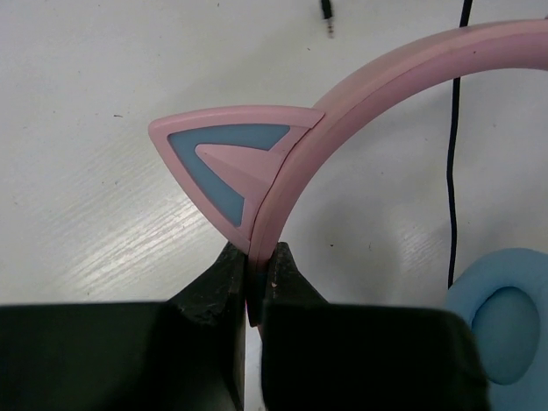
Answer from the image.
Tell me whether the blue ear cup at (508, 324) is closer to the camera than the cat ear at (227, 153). no
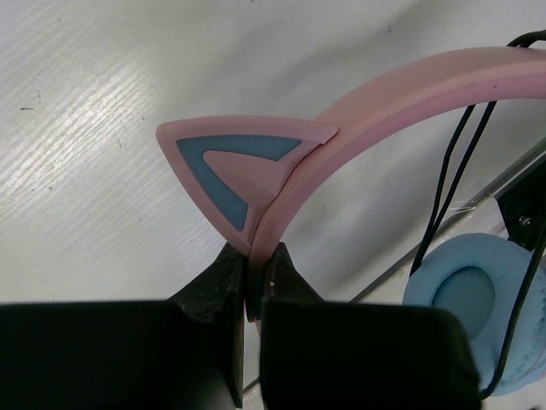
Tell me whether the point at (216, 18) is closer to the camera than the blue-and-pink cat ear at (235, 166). no
